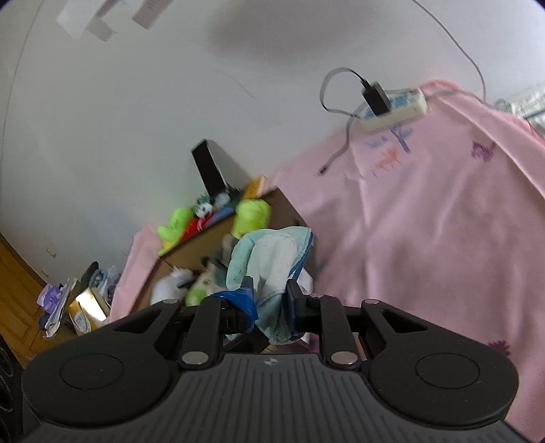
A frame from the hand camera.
1. Is point x=182, y=185 less than 50 inches away from where the picture was taken?
Yep.
2. Has point x=427, y=179 got more than 20 inches of space between it and the camera?
Nope.
3. I need to know: is point x=312, y=120 over 20 inches from the camera?
Yep.
4. Which is closer to where the photo was taken from, point x=89, y=251 or point x=184, y=281?
Point x=184, y=281.
5. Does the camera see point x=143, y=263 from a shorter distance than point x=340, y=186?
Nope.
6. Determine the distance from point x=340, y=186 to point x=427, y=179.
6.9 inches.
7. For the log: distance between point x=182, y=185 and point x=312, y=120?
18.6 inches.
8. I'm wondering how far point x=89, y=251 is from point x=184, y=281.
43.2 inches.
